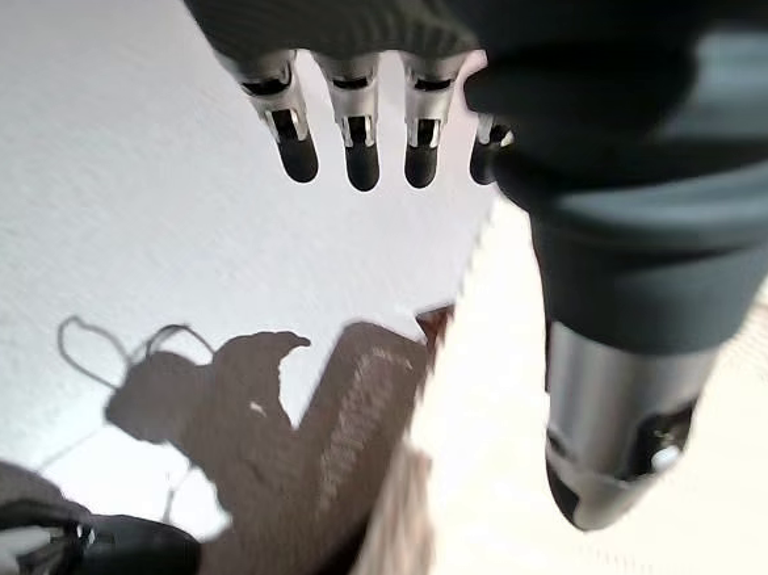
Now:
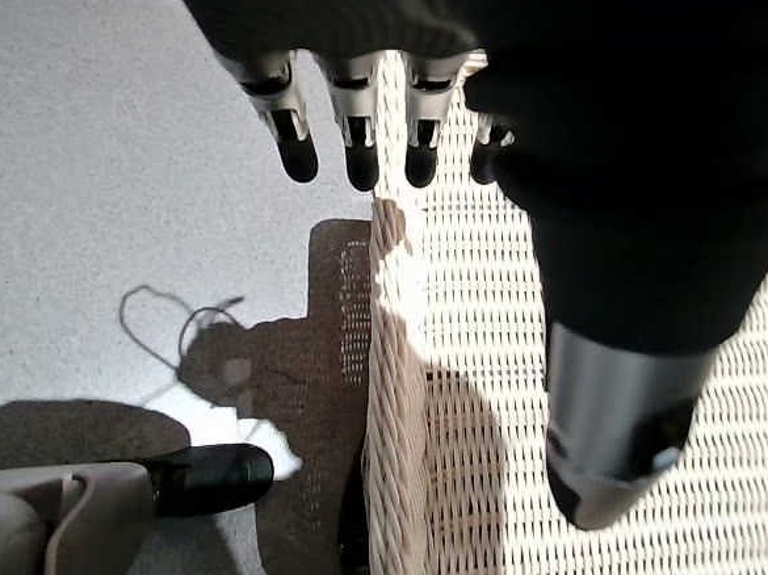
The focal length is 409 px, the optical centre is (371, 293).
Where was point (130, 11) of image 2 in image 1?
hidden
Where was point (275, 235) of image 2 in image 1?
[307, 317]
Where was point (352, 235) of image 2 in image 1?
[381, 345]
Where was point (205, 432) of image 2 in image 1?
[145, 499]
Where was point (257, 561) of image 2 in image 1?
out of view
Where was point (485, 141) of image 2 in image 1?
on the gripper
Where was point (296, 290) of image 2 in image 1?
[303, 380]
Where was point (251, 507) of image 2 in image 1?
out of view
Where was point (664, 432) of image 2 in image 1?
on the gripper
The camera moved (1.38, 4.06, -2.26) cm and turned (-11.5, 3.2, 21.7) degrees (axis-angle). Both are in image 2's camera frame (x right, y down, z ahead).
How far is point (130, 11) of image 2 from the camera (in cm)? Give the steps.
Match in image 1: hidden, so can't triangulate
Depth by eye ≈ 61.8 cm
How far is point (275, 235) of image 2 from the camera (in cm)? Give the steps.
Match in image 1: (307, 317)
Lens distortion: small
Without the rotation = (307, 317) rotated by (11.5, -3.2, -21.7) degrees = (282, 263)
Parallax in y = 263 - 235 = 28 px
Pixels from centre = 263 - 293 = -30 px
Depth = (focal length · move down - pixels from centre · move ahead) / parallax = (409 · 4.06 - (-30) · (-2.26)) / 28 = (1660.54 - 67.8) / 28 = 1592.74 / 28 = 56.9 cm
